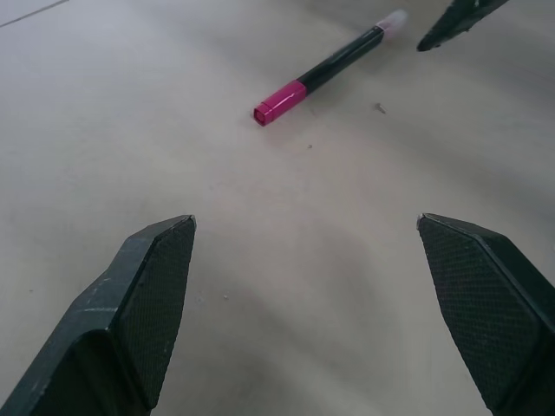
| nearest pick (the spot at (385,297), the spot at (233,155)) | The spot at (385,297) |
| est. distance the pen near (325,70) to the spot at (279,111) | 4.2 centimeters |
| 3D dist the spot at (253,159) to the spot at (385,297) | 8.1 centimeters |
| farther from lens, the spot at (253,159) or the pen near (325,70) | The pen near (325,70) |
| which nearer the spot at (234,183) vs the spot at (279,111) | The spot at (234,183) |
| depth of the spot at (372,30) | 21.5 centimeters |
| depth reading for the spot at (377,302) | 12.4 centimeters |
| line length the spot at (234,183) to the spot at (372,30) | 14.5 centimeters |
